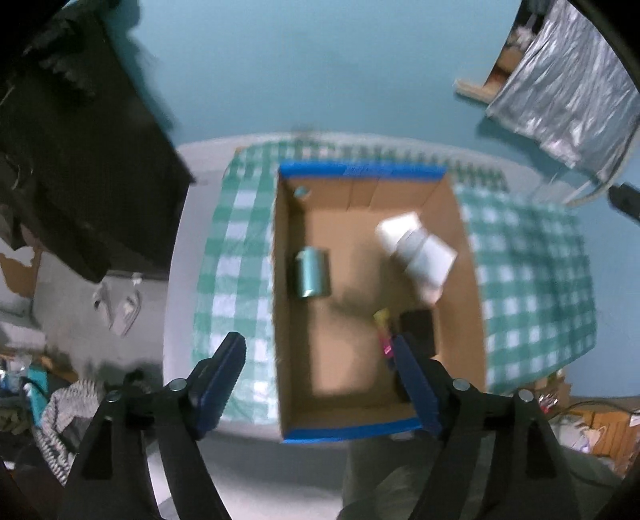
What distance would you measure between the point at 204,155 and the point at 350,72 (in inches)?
25.02

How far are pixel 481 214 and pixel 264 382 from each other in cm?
45.8

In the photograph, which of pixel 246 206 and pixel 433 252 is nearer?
pixel 433 252

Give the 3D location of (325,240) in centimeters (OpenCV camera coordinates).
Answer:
(1.0, -4.1, 35.5)

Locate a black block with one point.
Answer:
(418, 330)

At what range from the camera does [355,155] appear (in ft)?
2.536

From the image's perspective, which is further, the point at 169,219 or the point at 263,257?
the point at 169,219

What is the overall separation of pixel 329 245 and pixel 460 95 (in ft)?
2.082

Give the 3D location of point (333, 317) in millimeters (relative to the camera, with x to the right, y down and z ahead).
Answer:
(20, 65, 324)

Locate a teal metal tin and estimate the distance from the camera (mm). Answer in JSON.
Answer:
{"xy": [312, 272], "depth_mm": 303}

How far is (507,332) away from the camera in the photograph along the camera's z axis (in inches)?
12.38

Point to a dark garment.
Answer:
[72, 140]

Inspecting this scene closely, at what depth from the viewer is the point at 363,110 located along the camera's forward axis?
2.055 ft

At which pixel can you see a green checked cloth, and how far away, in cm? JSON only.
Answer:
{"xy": [236, 248], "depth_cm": 35.1}

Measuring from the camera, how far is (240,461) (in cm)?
63.1

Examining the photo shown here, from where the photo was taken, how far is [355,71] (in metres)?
0.489

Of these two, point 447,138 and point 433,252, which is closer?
point 433,252

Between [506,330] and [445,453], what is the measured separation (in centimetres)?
40.0

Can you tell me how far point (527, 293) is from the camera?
1.090 ft

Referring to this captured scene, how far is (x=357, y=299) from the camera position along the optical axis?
33.1cm

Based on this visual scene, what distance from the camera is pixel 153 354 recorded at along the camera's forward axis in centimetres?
93.0
